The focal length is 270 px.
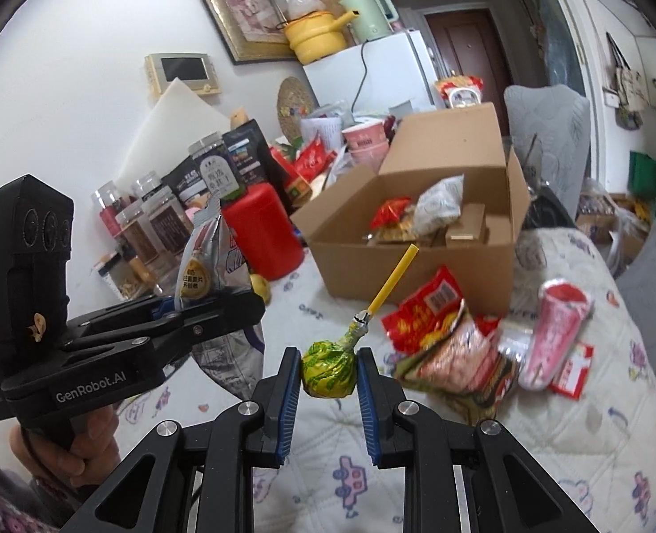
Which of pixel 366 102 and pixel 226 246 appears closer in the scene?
pixel 226 246

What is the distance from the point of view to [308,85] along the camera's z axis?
1.035 metres

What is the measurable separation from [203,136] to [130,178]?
0.234 m

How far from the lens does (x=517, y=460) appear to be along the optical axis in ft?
0.148

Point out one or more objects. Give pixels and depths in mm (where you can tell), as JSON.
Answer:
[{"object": "pink tube", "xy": [556, 330], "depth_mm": 175}, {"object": "lollipop", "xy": [330, 369], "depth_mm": 103}, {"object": "box", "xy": [427, 246]}]

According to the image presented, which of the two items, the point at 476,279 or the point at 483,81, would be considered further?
the point at 483,81

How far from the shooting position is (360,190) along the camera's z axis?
431mm

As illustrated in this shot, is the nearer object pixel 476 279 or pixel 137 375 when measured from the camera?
pixel 137 375

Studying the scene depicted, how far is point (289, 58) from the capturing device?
0.922 meters

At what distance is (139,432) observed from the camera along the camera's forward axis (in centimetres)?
26.6

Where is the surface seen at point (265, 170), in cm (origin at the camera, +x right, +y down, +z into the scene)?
(-12.3, -19.1, 50.9)

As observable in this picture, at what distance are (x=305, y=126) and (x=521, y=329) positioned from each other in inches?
26.25

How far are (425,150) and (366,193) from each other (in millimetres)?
146

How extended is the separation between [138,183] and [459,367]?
52.9cm

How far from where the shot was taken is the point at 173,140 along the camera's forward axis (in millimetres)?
518

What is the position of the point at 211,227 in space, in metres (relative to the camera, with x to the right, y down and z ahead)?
(-0.053, -0.019, 0.118)

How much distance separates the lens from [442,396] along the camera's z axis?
0.539 ft

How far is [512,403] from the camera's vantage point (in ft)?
0.537
